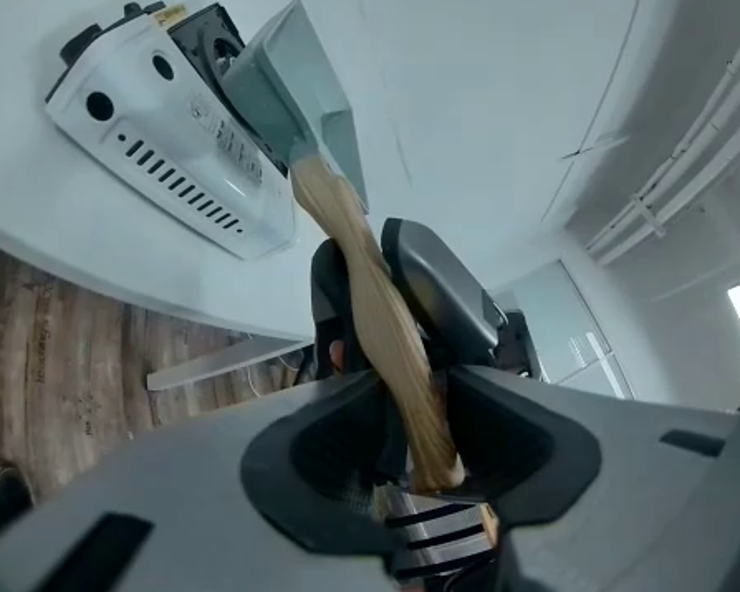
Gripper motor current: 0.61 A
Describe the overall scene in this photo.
A gripper with dark fingers holds a wide-bladed tool by its wooden handle above a white table. A white, slotted appliance sits on the table, with a wood-look floor below. The room has pale walls, and white pipes run along the upper right.

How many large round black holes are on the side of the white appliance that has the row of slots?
Two

How far away from the viewer does the stiff wooden handle at pixel (373,305) sit (cm)? Reply in plain English.
In camera coordinates, the stiff wooden handle at pixel (373,305) has a depth of 10.1 cm.

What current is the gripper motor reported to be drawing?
0.61 A

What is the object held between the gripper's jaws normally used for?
Chopping or cutting food

